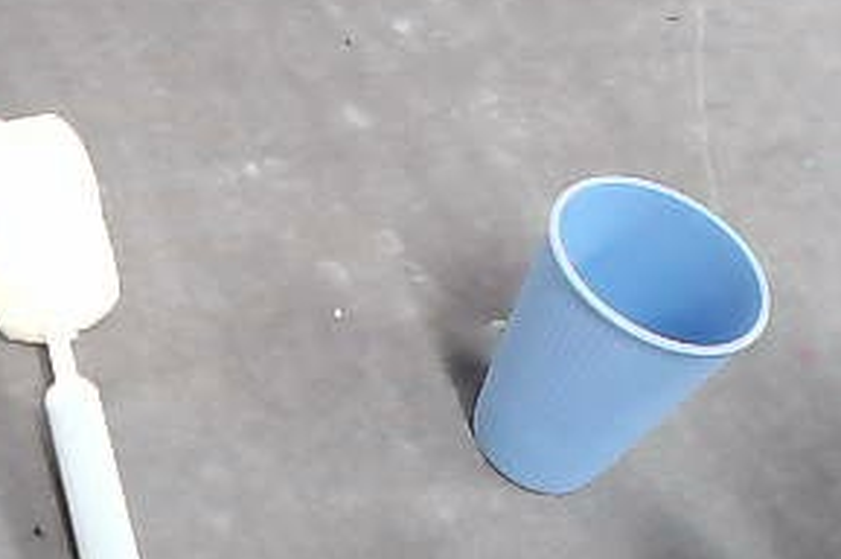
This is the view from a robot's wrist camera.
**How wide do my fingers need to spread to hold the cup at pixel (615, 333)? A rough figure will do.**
7 cm.

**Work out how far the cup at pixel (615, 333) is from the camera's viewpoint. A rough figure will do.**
43 cm.

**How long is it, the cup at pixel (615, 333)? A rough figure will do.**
12 cm.

